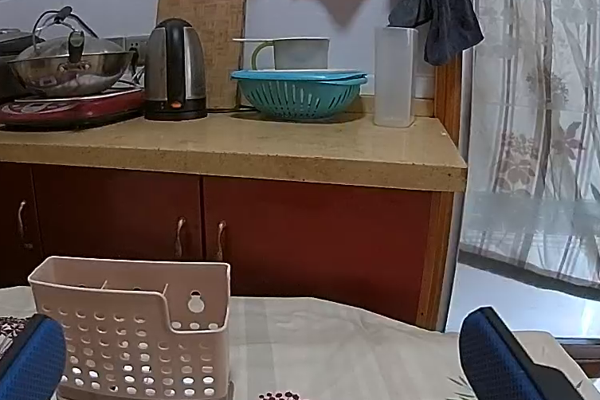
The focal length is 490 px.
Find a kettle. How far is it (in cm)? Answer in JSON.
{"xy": [174, 56], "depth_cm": 104.0}
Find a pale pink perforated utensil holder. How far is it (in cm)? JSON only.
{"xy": [147, 341], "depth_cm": 41.2}
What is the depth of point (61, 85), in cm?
103.5
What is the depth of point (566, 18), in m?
1.178
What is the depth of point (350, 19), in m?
1.191
